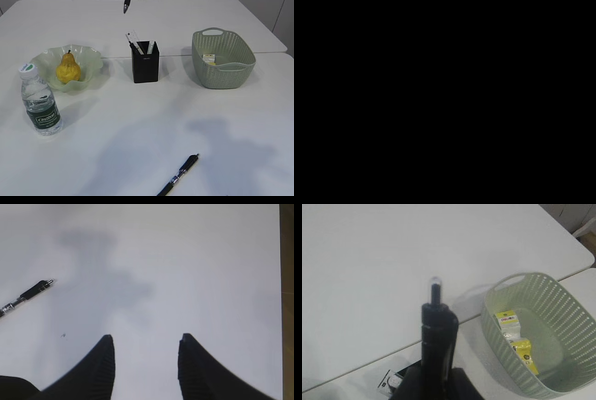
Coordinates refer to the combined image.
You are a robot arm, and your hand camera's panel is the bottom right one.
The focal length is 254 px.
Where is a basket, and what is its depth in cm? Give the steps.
Location: (565, 307)
Endpoints: (499, 361), (583, 308)
Span in pixels = sqrt((583 - 499)^2 + (361 - 308)^2) = 99 px
Actual span: about 17.1 cm
Depth = focal length * actual span / span in pixels = 254 * 17.1 / 99 = 43.9 cm
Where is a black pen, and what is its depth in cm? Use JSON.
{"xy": [436, 334], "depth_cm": 10.3}
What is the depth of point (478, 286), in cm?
57.8
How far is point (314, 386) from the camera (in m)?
0.447
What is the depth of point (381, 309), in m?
0.536
